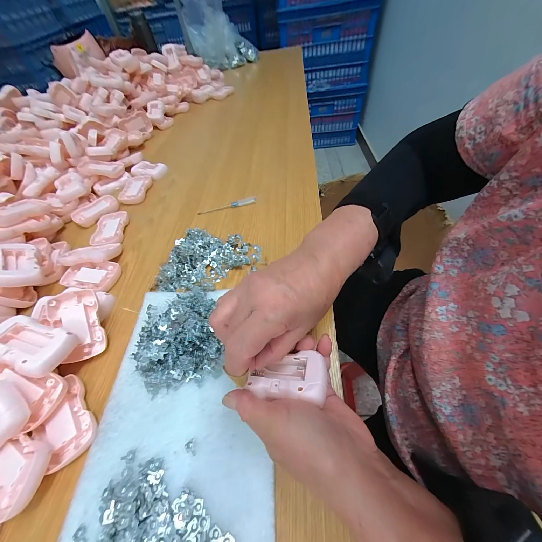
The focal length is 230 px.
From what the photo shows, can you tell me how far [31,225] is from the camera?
41.6 centimetres

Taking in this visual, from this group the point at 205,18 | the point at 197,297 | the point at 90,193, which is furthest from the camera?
the point at 205,18

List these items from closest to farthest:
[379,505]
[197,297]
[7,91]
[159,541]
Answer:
[379,505] < [159,541] < [197,297] < [7,91]

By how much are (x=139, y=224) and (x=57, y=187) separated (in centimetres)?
22.7

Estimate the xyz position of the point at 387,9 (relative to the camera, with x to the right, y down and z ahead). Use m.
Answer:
(0.648, -1.452, 1.282)

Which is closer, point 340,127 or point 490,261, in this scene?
point 490,261

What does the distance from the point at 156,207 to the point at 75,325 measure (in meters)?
0.290

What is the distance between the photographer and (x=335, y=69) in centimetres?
150.8

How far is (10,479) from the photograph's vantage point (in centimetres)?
21.4

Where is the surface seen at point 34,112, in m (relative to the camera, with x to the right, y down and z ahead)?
(-0.617, -0.412, 0.601)

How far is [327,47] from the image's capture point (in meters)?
1.382

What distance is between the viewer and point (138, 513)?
20.1 centimetres

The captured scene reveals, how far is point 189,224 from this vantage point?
0.452 m

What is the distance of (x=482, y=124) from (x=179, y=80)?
1030mm

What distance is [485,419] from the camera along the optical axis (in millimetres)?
203

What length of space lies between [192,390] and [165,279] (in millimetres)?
174

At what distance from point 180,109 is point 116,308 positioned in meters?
0.816

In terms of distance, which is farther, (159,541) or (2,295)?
(2,295)

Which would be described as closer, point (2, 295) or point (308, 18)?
point (2, 295)

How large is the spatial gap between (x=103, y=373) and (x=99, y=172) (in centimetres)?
48.9

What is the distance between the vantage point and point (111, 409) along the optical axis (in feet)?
0.847

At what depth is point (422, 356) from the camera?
0.257 metres

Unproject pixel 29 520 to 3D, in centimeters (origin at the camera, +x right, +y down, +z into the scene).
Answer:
(-22.6, 23.3, 21.5)
